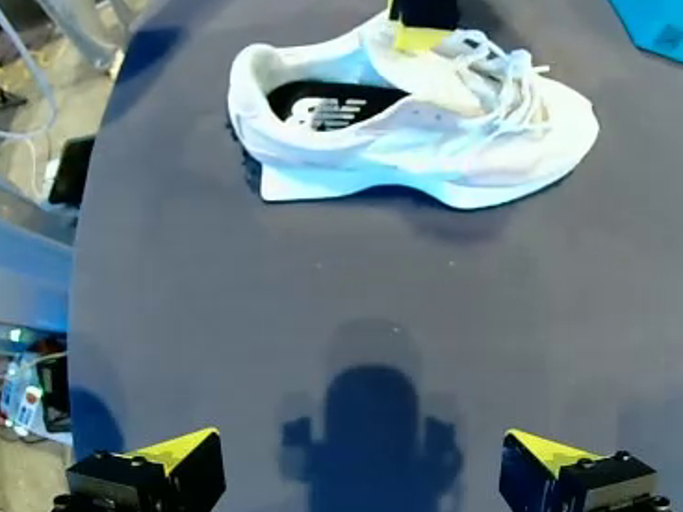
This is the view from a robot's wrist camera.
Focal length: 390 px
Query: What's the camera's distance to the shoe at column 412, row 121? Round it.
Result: 22 centimetres.
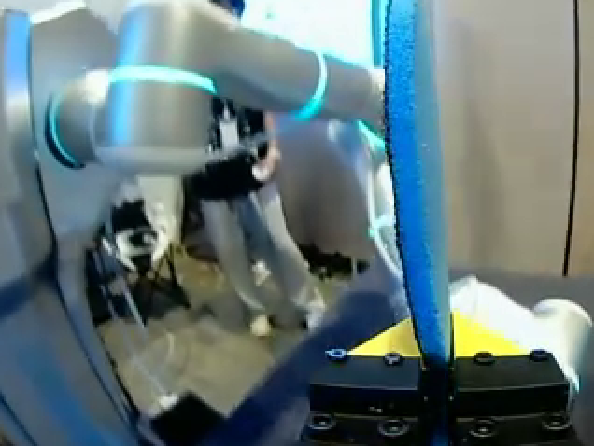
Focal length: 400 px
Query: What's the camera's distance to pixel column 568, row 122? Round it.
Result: 116 centimetres.
